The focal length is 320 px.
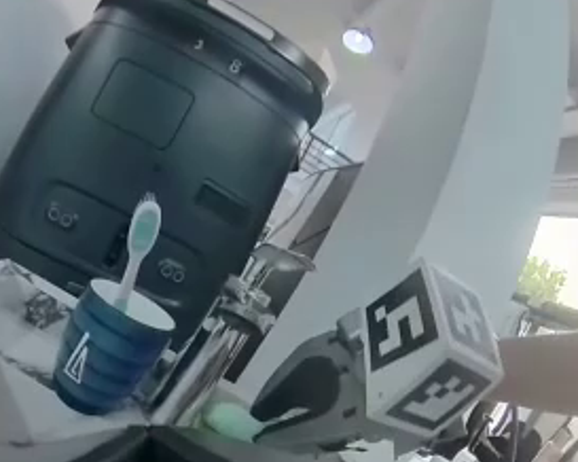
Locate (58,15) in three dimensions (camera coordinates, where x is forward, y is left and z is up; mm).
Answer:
(589, 507, 577)

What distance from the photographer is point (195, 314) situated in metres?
0.614

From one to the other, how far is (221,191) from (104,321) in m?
0.455

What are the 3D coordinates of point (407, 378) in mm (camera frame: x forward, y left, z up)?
(185, -73, -81)

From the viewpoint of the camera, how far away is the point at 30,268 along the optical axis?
1.425 ft

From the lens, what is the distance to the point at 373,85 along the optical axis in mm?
4909

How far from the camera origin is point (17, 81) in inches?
21.49

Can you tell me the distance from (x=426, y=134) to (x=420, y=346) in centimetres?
39.6

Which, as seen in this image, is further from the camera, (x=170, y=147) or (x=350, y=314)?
(x=170, y=147)

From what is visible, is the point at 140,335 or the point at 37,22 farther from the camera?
the point at 37,22

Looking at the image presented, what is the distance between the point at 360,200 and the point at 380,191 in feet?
0.164

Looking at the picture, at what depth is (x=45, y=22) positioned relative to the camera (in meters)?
0.552

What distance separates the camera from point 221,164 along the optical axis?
1.982ft

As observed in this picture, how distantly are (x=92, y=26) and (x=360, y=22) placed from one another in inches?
202.92

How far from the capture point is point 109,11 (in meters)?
0.504

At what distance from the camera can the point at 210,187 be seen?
1.960 feet

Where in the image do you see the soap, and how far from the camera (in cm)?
(233, 420), 26.9 cm

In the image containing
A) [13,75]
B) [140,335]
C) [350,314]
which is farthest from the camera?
[13,75]
